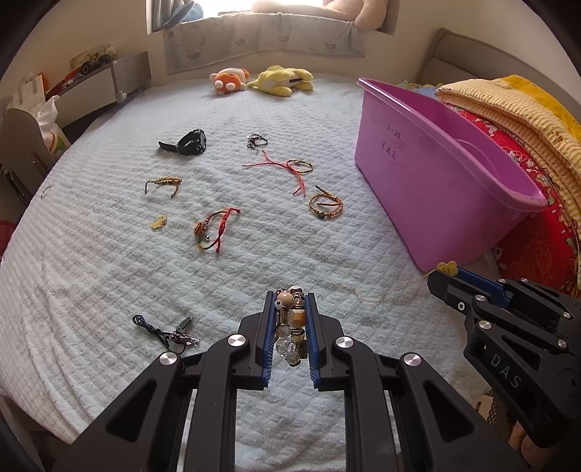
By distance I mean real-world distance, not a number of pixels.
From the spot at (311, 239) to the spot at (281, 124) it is 38.5 cm.
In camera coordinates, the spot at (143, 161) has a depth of 41.2 cm.
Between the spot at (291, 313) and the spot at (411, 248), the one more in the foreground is the spot at (291, 313).
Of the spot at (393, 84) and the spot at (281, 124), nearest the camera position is the spot at (281, 124).
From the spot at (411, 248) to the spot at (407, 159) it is 13.0 cm.
